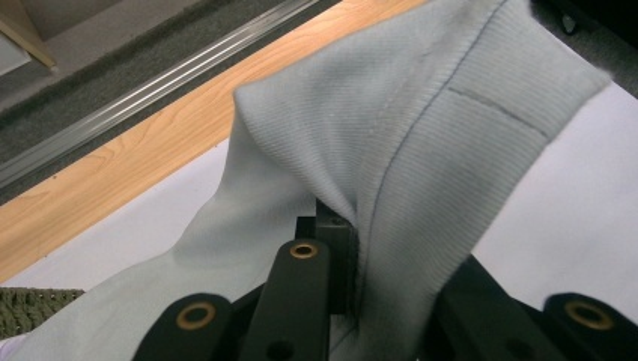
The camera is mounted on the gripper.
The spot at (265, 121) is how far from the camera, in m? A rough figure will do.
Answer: Estimated at 0.09m.
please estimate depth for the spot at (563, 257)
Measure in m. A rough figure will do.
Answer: The spot at (563, 257) sits about 0.30m away.
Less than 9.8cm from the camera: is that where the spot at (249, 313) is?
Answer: yes
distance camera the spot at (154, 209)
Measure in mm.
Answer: I'd say 331mm.
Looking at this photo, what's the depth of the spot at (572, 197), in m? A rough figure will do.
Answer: That's 0.32m.
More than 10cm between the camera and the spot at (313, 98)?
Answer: no
